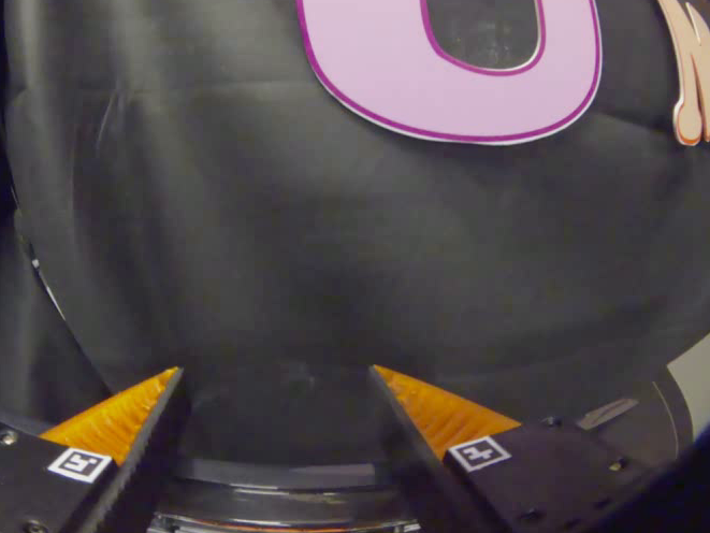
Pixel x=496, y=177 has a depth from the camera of 0.281 meters.
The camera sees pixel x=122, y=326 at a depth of 0.296 meters.
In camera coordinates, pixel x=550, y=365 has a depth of 0.382 meters.
